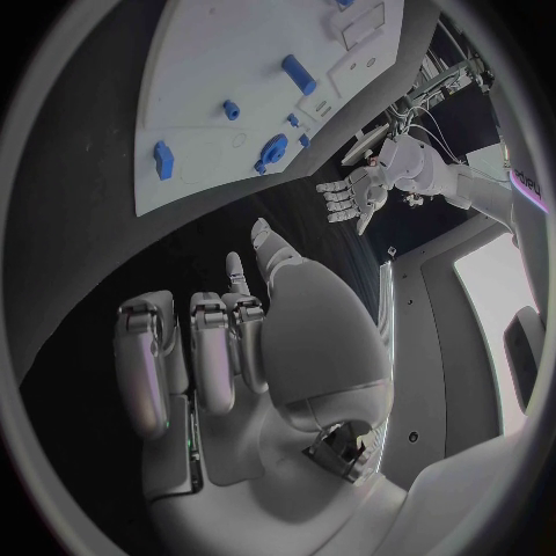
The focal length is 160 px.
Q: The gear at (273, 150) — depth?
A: 25.5 centimetres
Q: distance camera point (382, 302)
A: 224.3 centimetres
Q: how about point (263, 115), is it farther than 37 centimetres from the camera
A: no
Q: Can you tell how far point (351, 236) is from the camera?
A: 195.6 centimetres
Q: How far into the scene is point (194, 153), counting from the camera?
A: 15.0 centimetres
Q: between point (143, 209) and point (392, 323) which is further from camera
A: point (392, 323)
